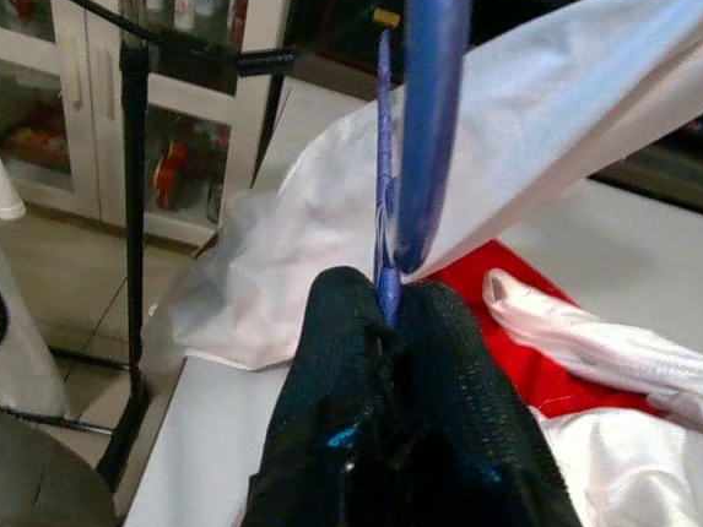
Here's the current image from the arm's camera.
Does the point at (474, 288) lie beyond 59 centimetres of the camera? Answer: No
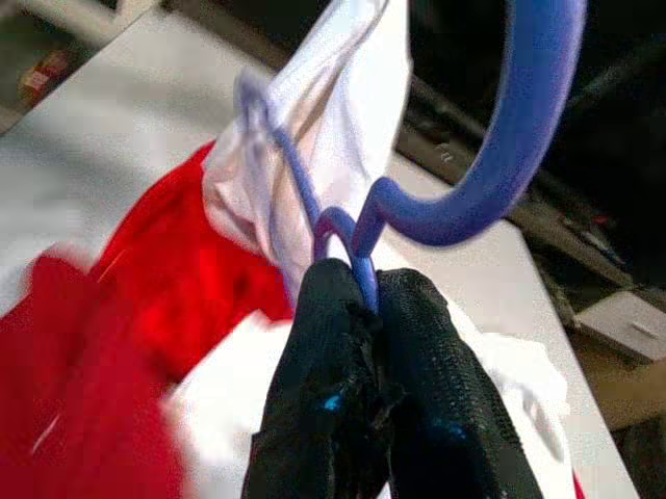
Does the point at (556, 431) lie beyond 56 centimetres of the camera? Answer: No
